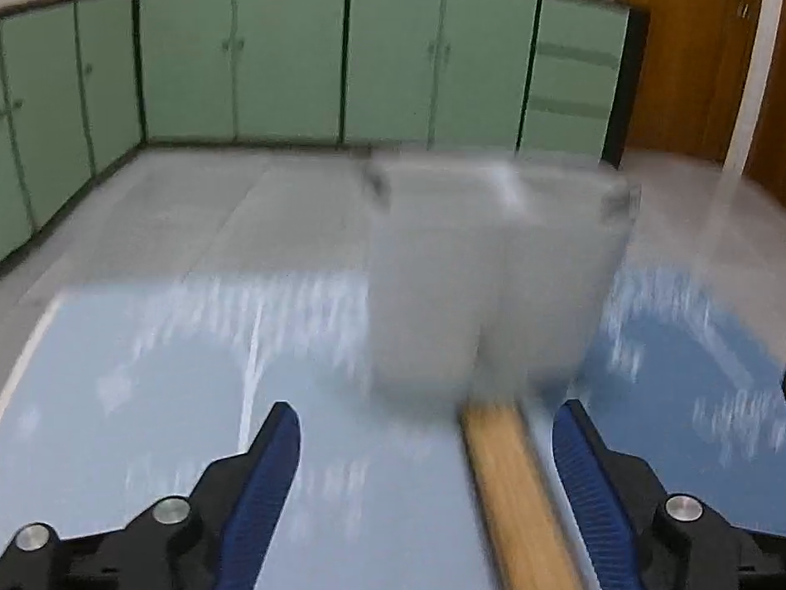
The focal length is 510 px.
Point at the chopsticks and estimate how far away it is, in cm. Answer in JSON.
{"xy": [526, 543], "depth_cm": 21.5}
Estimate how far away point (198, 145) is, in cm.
207.9
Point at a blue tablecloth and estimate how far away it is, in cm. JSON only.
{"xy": [371, 570], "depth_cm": 20.3}
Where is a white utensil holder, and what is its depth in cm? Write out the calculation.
Location: (493, 278)
Opposite edges: (368, 280), (612, 285)
Size in pixels = √((612 - 368)² + (285 - 280)²) = 244 px
True size ≈ 14.0 cm
Depth = focal length · true size / size in pixels = 510 · 14.0 / 244 = 29.3 cm
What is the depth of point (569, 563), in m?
0.206
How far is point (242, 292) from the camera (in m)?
0.364
